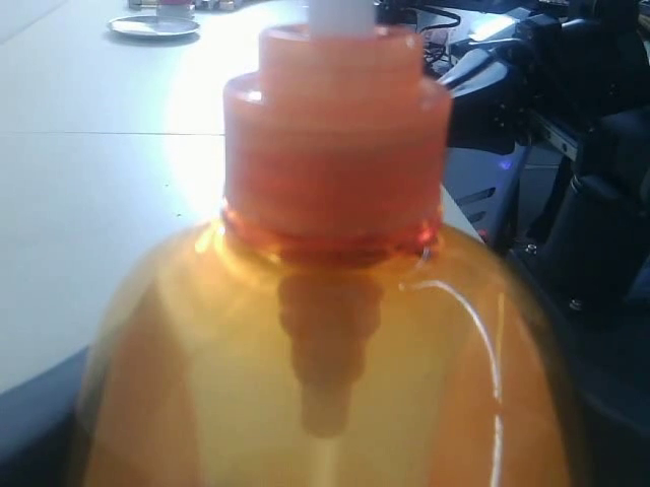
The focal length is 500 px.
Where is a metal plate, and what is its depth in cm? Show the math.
Pixel: (143, 25)
Opposite edges: (108, 26), (198, 26)
Apparent size = 198 − 108 = 90 px
Physical size ≈ 18.3 cm
Depth = focal length × physical size / apparent size = 500 × 18.3 / 90 = 101.7 cm
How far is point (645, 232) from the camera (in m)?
0.33
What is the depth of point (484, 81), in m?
0.28
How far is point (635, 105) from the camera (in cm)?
28.9
